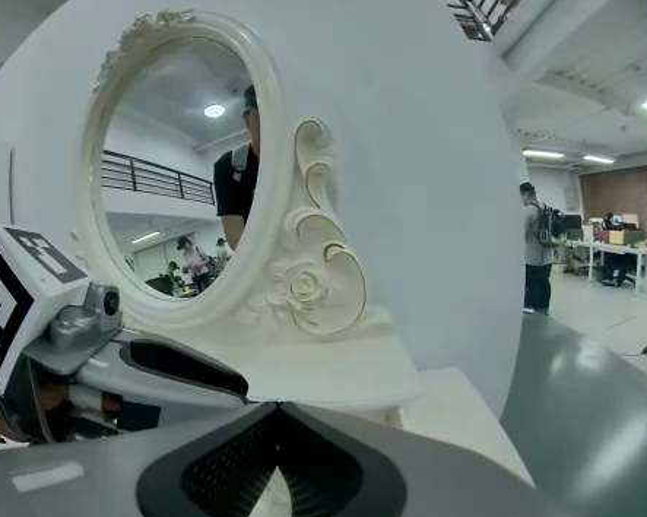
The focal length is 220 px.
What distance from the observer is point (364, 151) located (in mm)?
351

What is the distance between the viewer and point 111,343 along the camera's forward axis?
96 mm

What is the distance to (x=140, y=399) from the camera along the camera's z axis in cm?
7.1

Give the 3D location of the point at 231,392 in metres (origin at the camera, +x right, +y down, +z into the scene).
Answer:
(-0.055, 0.081, 0.111)

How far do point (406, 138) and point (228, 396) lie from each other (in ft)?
1.357

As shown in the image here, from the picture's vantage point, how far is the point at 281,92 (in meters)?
0.285

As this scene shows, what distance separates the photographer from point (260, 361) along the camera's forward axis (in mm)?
292

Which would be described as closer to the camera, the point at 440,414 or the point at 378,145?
the point at 440,414

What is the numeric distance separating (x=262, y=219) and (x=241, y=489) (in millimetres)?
294

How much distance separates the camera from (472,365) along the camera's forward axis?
1.191ft

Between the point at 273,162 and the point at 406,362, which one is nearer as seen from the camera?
the point at 406,362

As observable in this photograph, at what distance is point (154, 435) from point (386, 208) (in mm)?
373

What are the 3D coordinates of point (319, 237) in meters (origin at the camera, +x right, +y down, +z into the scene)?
(-0.006, -0.030, 0.311)

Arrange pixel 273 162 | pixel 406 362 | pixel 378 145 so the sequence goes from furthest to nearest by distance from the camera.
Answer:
1. pixel 378 145
2. pixel 273 162
3. pixel 406 362

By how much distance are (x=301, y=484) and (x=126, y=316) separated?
51.1 cm

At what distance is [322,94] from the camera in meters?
0.336

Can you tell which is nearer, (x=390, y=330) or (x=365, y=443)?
(x=365, y=443)

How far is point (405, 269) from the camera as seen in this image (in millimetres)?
359

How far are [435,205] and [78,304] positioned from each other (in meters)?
0.442

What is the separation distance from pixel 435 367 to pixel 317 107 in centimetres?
48.7

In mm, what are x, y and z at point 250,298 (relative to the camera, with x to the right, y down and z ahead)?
(-114, 62, 328)

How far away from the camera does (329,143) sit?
313 millimetres

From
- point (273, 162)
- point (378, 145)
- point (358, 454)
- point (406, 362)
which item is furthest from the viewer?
point (378, 145)
